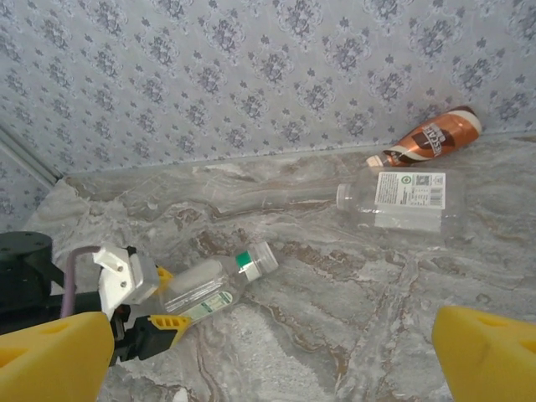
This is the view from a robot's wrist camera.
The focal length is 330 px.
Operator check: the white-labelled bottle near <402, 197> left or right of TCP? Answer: Should be right.
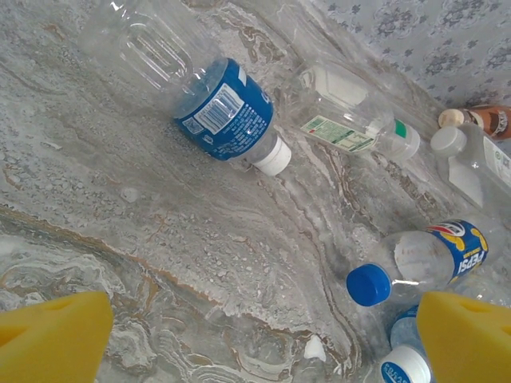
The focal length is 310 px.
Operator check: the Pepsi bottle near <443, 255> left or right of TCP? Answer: Should be right.
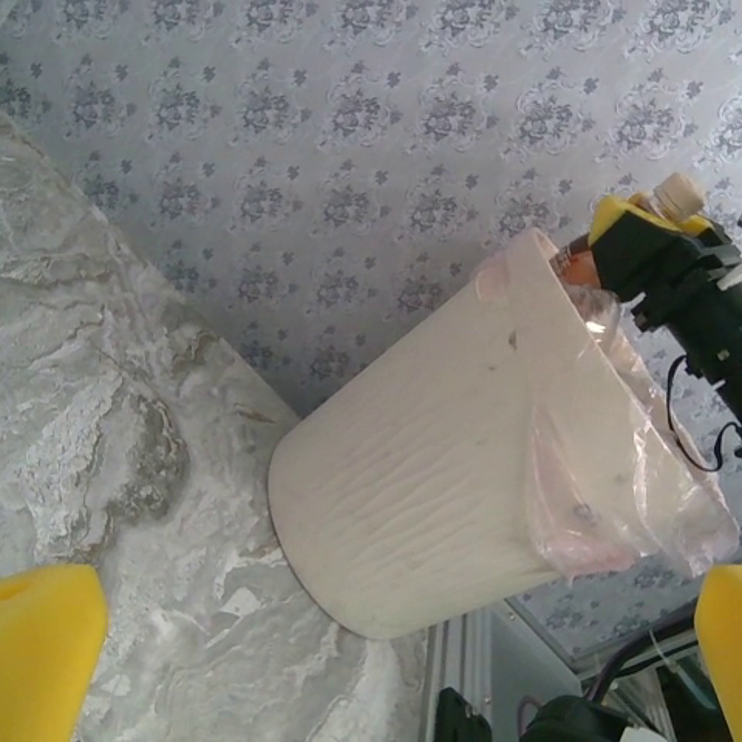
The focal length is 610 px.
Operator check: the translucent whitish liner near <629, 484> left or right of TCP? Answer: Should be right.
